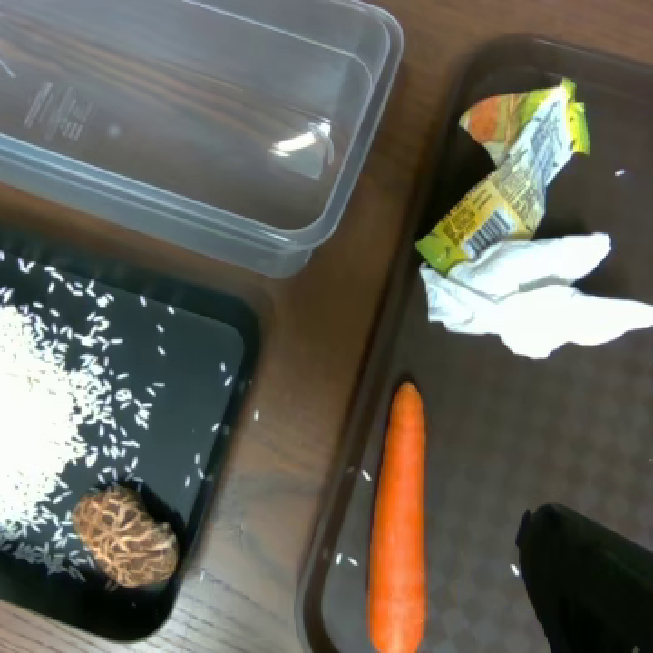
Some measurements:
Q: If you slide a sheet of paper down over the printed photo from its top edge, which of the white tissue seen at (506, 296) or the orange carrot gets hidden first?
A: The white tissue.
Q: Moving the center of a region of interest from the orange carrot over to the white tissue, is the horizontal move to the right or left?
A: Right.
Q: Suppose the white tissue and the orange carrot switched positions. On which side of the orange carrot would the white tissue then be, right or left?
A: Left.
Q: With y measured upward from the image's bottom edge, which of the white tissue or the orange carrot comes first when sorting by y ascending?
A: The orange carrot.
